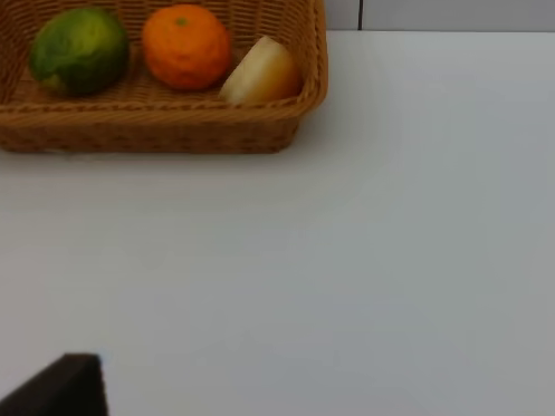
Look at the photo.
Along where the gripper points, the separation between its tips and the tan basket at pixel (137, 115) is 366mm.
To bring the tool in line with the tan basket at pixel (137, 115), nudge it left.
